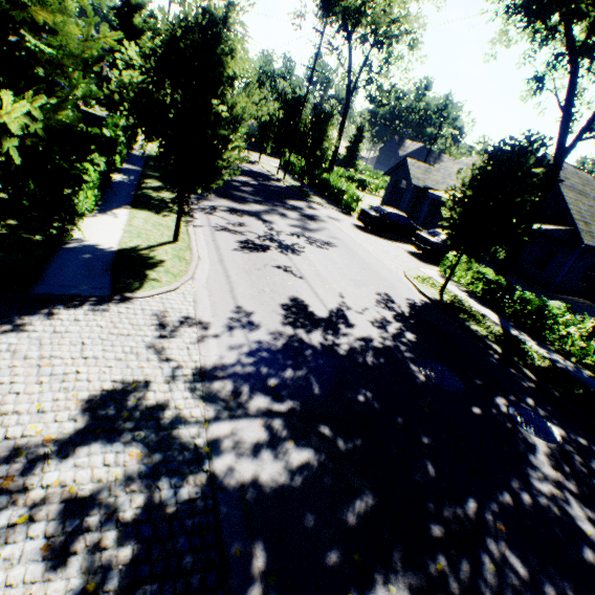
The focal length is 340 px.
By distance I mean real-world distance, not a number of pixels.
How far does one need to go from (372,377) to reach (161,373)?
167 inches

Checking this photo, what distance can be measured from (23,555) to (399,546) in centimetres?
400

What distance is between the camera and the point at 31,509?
3.39 m

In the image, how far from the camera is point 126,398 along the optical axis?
192 inches

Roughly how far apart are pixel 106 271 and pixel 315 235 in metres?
10.8

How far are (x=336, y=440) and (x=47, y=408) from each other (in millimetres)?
4112

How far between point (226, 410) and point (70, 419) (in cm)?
205

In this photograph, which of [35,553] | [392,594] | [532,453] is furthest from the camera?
[532,453]

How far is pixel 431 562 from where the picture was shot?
13.6ft

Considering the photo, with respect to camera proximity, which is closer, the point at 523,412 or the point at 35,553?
the point at 35,553

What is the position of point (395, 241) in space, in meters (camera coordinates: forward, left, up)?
(21.52, -6.32, 3.63)

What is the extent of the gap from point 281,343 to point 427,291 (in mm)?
8559

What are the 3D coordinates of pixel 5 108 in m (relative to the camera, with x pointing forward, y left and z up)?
(4.47, 3.90, 2.53)

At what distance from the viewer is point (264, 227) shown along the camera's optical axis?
15200 mm

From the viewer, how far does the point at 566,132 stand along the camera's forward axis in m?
13.3

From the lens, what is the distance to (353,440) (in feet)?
18.1

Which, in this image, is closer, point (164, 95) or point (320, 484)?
point (320, 484)

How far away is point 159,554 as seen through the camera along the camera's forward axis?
11.1 ft

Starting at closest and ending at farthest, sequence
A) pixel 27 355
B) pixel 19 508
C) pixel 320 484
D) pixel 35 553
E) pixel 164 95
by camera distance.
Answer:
1. pixel 35 553
2. pixel 19 508
3. pixel 320 484
4. pixel 27 355
5. pixel 164 95

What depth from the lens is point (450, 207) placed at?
1323 centimetres

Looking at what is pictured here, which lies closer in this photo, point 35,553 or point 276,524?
point 35,553

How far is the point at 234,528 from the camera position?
3817 mm

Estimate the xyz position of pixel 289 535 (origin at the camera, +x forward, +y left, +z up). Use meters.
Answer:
(3.93, 0.09, -2.77)
